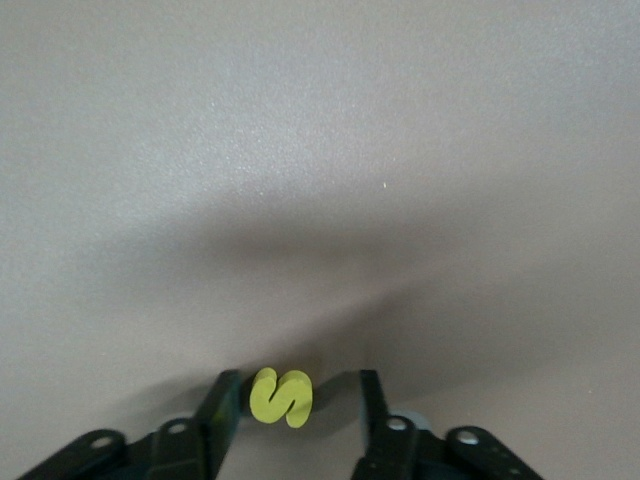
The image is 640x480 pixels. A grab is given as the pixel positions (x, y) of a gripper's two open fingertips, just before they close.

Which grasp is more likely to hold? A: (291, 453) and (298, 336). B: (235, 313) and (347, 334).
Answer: A

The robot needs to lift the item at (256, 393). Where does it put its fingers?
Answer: [[223, 387], [334, 401]]

